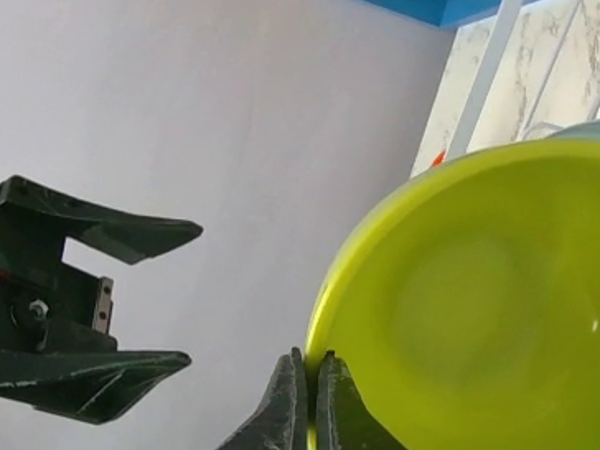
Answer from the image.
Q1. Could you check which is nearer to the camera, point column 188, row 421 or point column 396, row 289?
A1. point column 396, row 289

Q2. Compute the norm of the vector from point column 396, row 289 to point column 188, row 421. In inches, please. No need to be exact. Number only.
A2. 32

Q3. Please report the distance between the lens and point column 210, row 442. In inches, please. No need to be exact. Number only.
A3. 37

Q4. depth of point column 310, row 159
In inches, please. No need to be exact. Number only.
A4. 34

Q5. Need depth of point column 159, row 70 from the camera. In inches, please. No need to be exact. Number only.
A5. 32

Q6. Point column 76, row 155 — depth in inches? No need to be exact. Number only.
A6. 32

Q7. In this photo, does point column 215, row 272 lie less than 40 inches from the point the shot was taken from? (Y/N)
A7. Y

